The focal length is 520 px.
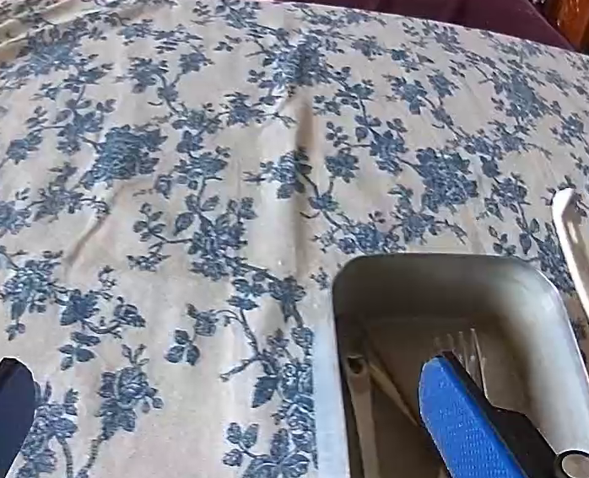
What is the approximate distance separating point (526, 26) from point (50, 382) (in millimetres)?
1018

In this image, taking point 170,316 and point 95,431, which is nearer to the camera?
point 95,431

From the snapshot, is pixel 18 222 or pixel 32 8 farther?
pixel 32 8

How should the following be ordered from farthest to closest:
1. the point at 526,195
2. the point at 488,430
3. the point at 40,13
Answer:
the point at 40,13 > the point at 526,195 > the point at 488,430

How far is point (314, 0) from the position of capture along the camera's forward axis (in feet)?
2.68

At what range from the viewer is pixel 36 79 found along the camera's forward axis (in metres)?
0.39

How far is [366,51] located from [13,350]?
40.8 centimetres

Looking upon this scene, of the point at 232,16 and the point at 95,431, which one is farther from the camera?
the point at 232,16

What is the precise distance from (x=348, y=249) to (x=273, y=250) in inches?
1.77

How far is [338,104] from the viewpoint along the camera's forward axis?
41.5 centimetres

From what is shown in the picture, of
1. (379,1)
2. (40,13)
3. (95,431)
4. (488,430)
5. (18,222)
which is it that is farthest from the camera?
(379,1)

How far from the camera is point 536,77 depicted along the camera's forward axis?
515 mm

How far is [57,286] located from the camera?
0.26m

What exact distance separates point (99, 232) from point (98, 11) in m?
0.31

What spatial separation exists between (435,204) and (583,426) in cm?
18.8

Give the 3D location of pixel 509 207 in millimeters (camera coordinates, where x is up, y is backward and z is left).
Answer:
(22, -359, -159)

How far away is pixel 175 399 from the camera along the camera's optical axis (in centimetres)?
23.3

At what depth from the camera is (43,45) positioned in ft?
1.41

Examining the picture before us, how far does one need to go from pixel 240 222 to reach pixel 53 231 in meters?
0.11

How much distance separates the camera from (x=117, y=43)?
1.451 feet

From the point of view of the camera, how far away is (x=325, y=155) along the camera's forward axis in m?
0.37

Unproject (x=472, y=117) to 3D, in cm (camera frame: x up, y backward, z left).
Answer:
(10.4, -43.1, -15.8)

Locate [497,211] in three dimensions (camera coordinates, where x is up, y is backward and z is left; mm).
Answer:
(19, -354, -147)
